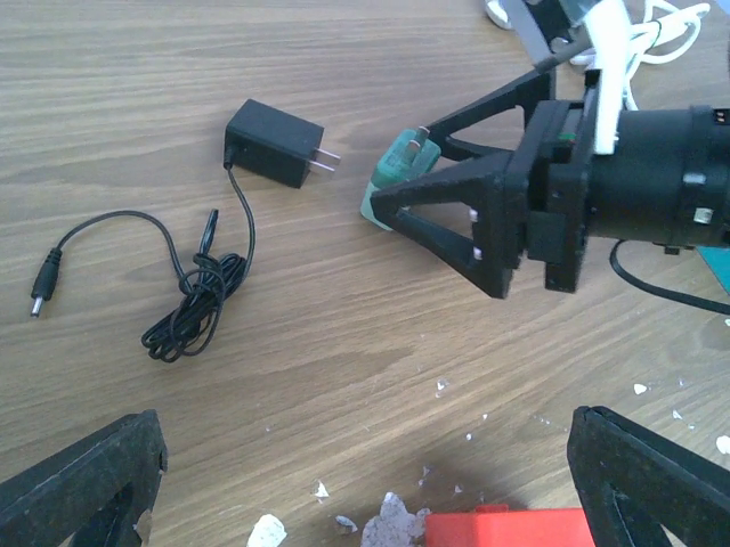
**Question:** Find the distance between the red block seen at x=513, y=530 and the camera.
**Answer:** ~6.2 inches

**Question:** Which one is more in the foreground, the surface at x=42, y=332 or the surface at x=698, y=153?
**Answer:** the surface at x=698, y=153

**Question:** camera to the surface at x=655, y=164 distance pls
**Answer:** ~6.9 inches

**Question:** So how far away from us is the surface at x=193, y=358 in this picture?
**Answer:** ~8.5 inches

**Question:** I need to know which is nearer the camera, the surface at x=549, y=229 or the surface at x=528, y=347.
**Answer:** the surface at x=549, y=229

**Question:** Kindly provide the distance between the surface at x=194, y=520 and the red block seen at x=513, y=530.
**Answer:** ~5.0 inches

